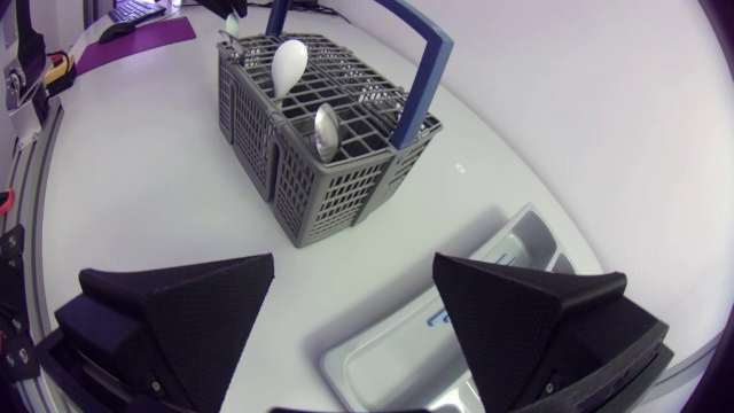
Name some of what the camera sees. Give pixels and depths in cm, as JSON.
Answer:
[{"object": "white spoon", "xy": [287, 57], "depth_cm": 16.9}, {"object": "metal spoon", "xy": [325, 130], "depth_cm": 14.3}, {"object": "basket", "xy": [310, 172], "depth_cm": 17.3}]

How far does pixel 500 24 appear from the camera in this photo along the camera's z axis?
1.546 feet

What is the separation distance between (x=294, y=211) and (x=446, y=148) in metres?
0.330

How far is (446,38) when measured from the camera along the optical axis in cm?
13.4

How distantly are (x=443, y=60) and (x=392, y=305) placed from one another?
216 mm

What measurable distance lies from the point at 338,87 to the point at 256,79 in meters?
0.073

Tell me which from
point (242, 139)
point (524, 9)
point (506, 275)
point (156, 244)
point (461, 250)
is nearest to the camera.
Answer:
point (506, 275)

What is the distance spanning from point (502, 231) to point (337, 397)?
0.822ft

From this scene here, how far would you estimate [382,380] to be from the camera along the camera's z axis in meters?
0.185

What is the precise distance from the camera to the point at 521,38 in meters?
0.450

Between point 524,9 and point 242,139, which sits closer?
point 242,139

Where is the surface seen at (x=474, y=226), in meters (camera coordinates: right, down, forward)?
(0.168, 0.047, 0.344)

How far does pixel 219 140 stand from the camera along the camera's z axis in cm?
29.5

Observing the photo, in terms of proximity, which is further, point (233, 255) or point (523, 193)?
point (523, 193)

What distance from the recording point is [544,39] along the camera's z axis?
1.330ft

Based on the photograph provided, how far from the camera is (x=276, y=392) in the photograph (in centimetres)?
15.6

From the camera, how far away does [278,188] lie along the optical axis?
0.219 m

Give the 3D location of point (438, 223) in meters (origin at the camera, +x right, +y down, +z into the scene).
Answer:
(0.106, 0.038, 0.326)
